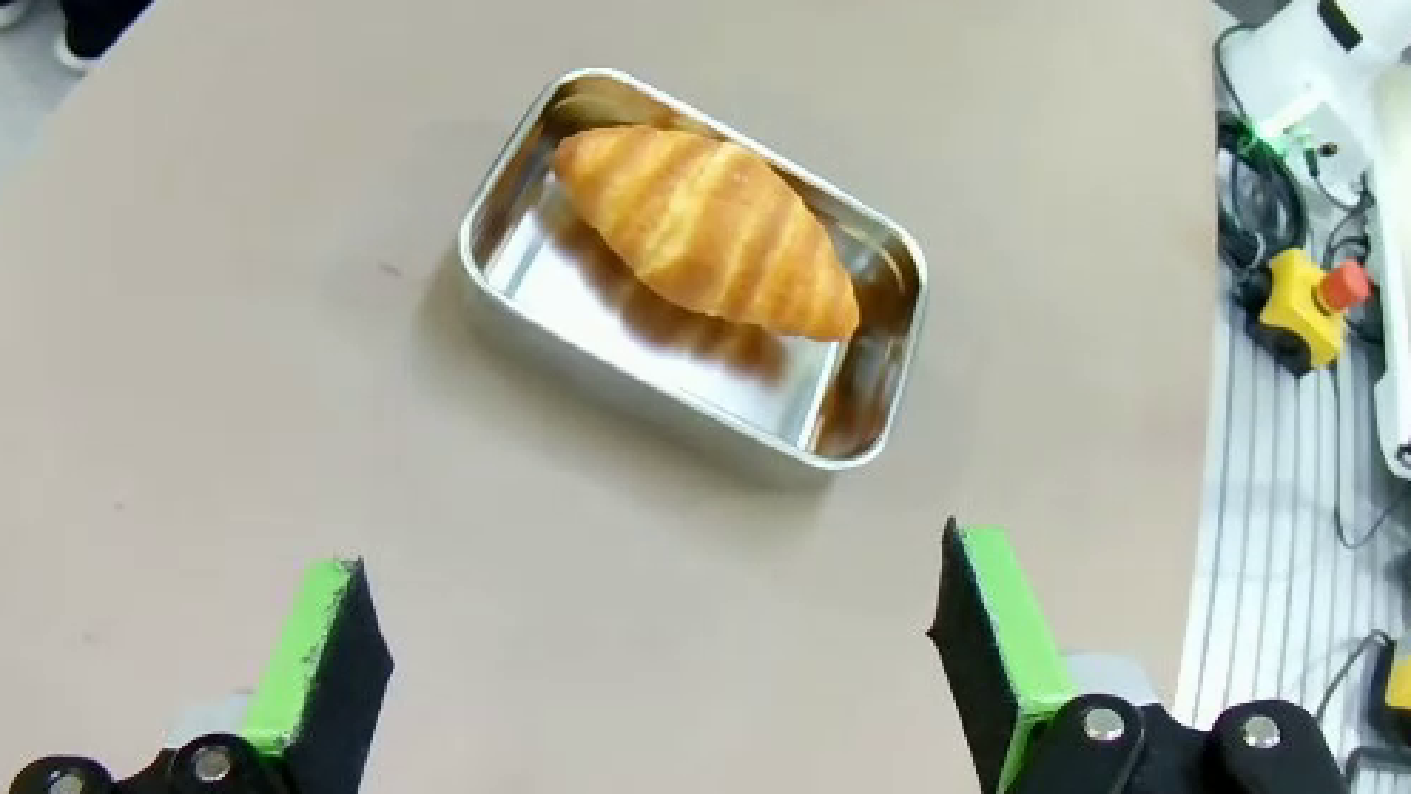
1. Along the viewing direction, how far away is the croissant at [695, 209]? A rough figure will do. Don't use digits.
forty-two centimetres
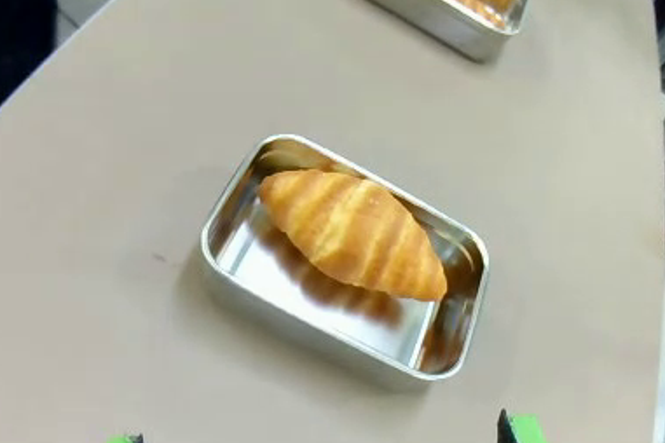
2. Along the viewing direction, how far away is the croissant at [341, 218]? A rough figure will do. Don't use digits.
forty-two centimetres
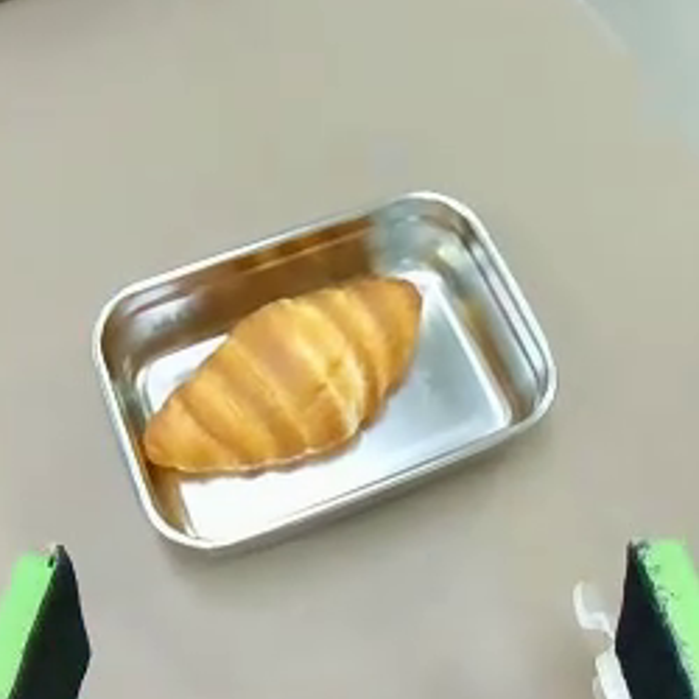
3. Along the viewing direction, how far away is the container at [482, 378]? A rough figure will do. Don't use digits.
forty-eight centimetres
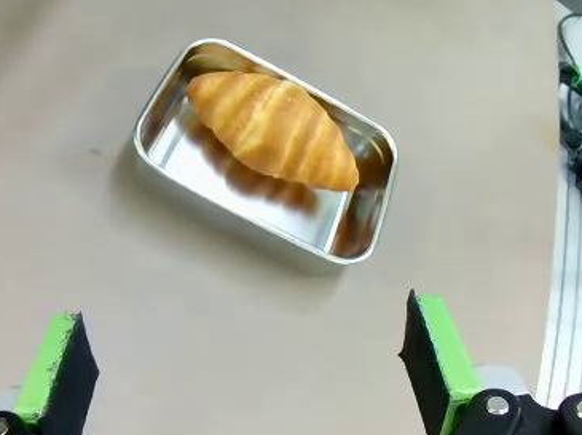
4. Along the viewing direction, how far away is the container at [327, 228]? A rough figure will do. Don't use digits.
forty-five centimetres
